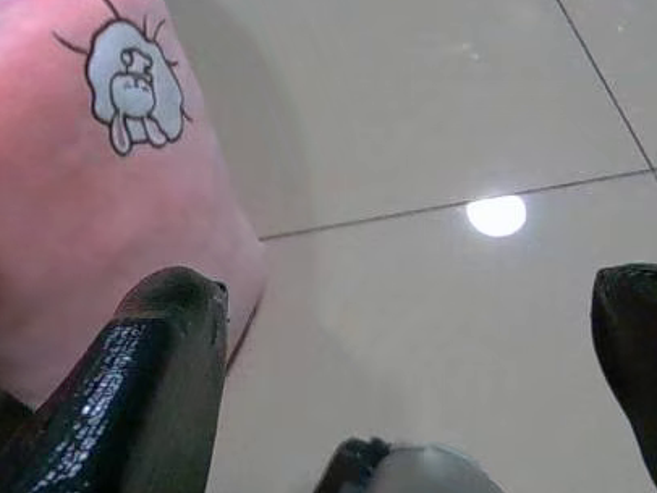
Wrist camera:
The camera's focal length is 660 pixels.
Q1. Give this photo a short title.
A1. Gripper beside a pink pillow

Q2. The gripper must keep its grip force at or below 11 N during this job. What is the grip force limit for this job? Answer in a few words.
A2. 11 N at most

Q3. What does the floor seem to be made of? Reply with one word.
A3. Tile

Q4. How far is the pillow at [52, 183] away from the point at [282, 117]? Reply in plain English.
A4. Around 40.9 cm.

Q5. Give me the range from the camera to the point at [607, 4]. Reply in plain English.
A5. The point at [607, 4] sits about 80.0 cm away.

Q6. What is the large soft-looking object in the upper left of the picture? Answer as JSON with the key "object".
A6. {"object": "pink pillow"}

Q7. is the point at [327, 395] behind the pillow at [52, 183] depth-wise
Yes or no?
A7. Yes.

